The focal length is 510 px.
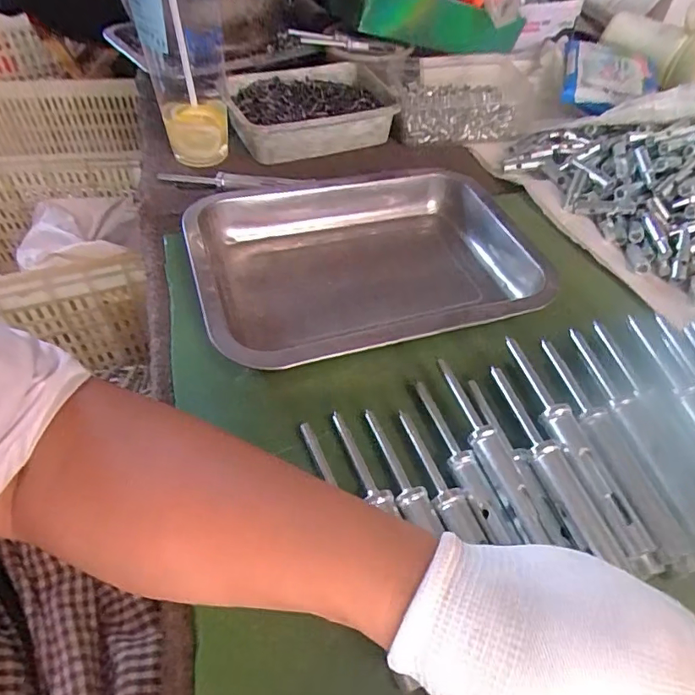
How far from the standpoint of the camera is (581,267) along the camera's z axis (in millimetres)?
432

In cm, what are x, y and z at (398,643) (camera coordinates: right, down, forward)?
(1.8, 10.3, 17.7)

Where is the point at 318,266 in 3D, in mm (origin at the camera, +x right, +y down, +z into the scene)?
(-24, -67, 421)

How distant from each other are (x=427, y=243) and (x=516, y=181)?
0.463 feet

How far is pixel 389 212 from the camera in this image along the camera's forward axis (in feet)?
1.508

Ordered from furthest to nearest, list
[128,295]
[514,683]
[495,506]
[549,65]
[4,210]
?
[4,210], [128,295], [549,65], [495,506], [514,683]

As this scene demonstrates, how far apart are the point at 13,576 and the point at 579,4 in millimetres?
910

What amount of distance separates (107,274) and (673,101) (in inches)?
32.39

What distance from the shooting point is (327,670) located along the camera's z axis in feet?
0.781

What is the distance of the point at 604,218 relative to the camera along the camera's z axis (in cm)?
47.5

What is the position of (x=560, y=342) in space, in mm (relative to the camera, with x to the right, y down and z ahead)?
(159, -3, 378)

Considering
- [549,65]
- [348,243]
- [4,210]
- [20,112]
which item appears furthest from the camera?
[20,112]

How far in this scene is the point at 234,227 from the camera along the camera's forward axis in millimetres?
417

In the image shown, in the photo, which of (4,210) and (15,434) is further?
(4,210)

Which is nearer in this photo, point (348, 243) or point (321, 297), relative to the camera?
point (321, 297)

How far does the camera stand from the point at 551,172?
522 mm

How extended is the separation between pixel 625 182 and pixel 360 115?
0.887 ft

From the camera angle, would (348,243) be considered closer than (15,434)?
No

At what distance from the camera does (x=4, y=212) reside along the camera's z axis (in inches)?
44.89

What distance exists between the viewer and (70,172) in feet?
3.684

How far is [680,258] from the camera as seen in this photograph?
438 millimetres

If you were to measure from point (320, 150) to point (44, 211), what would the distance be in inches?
30.67

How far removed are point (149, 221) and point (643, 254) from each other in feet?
1.459
